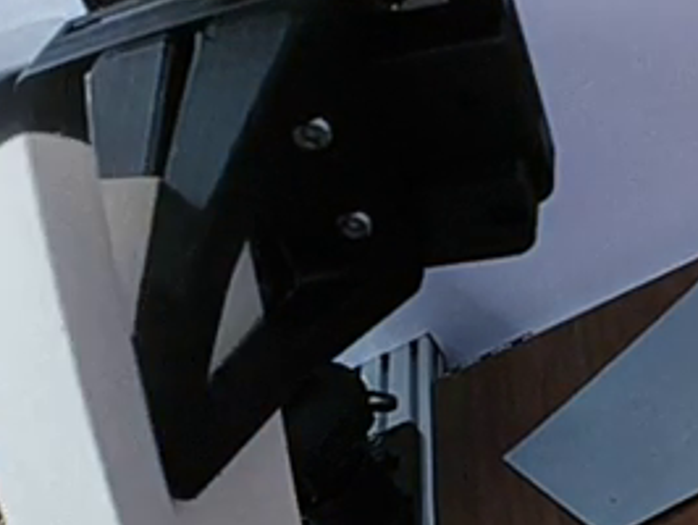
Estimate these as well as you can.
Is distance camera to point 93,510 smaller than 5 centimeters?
No.

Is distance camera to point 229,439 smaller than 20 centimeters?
Yes.

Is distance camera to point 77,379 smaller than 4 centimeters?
No.

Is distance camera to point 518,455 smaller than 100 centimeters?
Yes.

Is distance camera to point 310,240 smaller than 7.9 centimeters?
No.

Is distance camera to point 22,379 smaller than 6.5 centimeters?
No.

